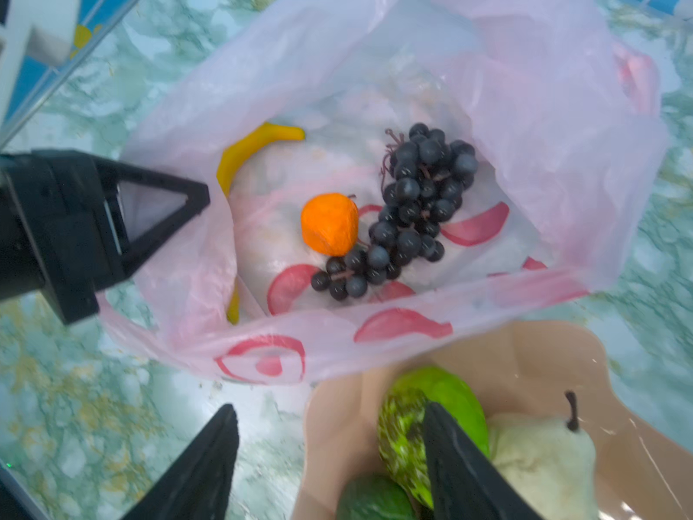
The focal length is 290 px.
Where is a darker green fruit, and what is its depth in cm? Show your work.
Position in the image: (376, 499)
Opposite edges: (341, 496), (407, 496)
Apparent size = 407 − 341 = 66 px
True size ≈ 4.2 cm
Depth = focal length × true size / apparent size = 290 × 4.2 / 66 = 18.5 cm
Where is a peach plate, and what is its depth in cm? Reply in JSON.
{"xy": [543, 352], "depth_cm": 20.2}
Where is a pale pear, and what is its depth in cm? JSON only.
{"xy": [538, 454], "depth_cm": 16.7}
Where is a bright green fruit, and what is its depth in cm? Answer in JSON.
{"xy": [443, 392], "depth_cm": 18.1}
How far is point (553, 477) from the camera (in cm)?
16.2
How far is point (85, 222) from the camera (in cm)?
13.2
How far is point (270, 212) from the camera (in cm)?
29.1
